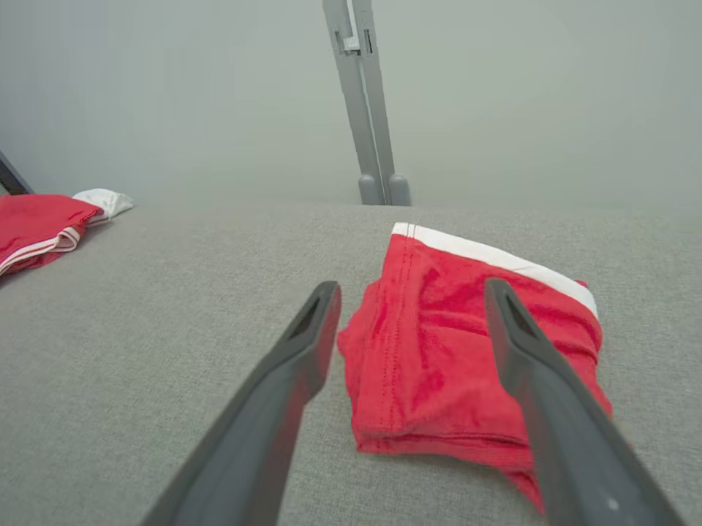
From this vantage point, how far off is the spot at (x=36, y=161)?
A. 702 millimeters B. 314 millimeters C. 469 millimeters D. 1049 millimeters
D.
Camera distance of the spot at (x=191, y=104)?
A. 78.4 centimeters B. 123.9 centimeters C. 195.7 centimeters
A.
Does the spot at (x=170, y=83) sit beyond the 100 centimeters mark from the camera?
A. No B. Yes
A.
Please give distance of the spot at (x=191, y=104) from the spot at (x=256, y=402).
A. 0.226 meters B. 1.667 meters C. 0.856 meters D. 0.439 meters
C.
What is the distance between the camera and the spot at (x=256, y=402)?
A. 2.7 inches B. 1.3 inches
A.
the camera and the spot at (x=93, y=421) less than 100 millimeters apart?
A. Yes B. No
B.
